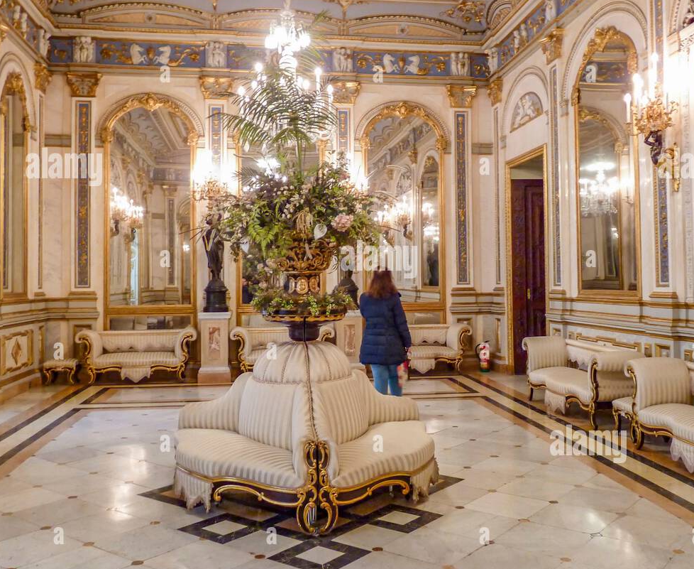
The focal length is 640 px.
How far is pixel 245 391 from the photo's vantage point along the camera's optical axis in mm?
4300

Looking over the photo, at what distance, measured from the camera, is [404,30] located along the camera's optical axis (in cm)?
1052

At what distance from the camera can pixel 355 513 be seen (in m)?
3.84

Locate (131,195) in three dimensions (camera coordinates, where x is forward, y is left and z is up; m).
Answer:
(10.52, 3.47, 1.43)

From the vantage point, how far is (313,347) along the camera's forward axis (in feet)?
13.4

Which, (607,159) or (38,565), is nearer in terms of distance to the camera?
(38,565)

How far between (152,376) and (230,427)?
584 centimetres

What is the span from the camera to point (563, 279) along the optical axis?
26.8 feet

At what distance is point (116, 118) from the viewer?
397 inches

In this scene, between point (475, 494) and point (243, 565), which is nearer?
point (243, 565)

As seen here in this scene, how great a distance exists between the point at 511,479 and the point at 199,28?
849 cm

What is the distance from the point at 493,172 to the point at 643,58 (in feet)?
13.8

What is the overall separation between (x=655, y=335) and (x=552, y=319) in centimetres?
228

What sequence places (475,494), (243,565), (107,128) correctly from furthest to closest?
(107,128), (475,494), (243,565)

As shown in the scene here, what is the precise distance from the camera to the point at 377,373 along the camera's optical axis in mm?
6084

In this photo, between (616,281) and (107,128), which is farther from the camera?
(107,128)

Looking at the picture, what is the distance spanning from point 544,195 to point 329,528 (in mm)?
6637

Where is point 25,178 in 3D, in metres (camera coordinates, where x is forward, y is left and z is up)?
(9.00, 4.38, 1.44)

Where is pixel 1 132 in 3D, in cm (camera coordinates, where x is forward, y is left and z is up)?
(813, 425, 187)

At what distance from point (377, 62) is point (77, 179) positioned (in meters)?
5.04

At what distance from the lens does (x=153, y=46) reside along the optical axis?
33.4ft

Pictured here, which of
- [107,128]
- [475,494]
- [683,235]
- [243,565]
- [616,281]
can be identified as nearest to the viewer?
[243,565]

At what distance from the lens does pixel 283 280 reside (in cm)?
429
